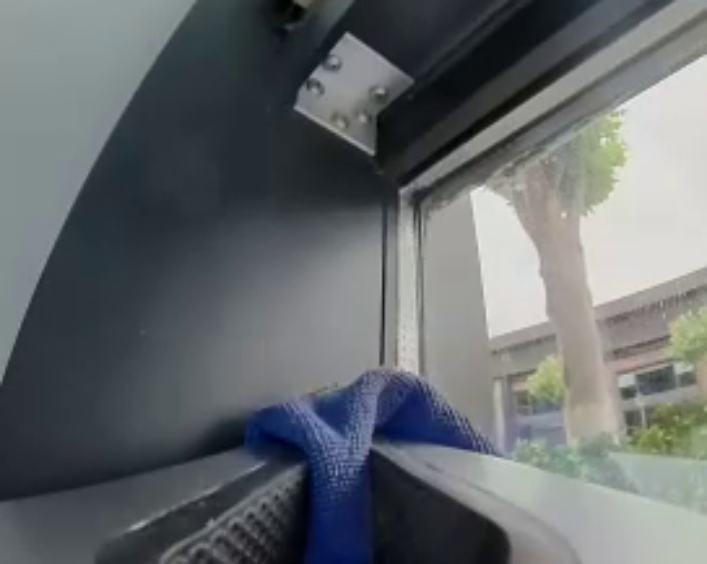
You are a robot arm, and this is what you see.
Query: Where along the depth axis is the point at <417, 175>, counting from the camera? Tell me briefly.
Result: 6.7 inches from the camera.
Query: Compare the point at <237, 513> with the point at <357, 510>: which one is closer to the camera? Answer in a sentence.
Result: That would be the point at <237, 513>.
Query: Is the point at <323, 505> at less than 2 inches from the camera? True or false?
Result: False.
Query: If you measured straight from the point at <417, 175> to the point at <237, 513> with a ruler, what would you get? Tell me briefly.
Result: Straight line: 5.8 inches.
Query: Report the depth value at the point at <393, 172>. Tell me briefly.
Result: Around 6.5 inches.
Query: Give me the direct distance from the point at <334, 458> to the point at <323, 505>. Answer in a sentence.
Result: I'd say 0.5 inches.
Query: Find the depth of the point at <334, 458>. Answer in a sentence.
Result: Its depth is about 3.7 inches.
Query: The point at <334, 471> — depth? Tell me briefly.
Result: Depth: 3.7 inches.
